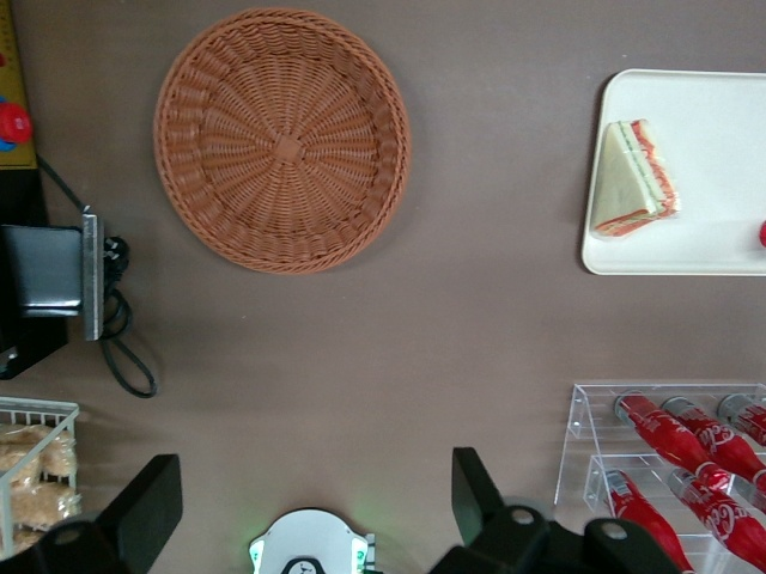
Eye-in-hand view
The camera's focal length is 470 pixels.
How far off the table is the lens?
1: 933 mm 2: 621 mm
2
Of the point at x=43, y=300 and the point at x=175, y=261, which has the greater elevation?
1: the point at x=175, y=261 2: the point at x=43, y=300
2
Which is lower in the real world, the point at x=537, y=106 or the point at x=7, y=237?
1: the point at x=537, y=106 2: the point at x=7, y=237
1
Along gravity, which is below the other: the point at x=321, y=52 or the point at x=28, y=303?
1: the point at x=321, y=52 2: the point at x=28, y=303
1
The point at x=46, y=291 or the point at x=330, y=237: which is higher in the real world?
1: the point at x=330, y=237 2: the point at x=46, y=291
2
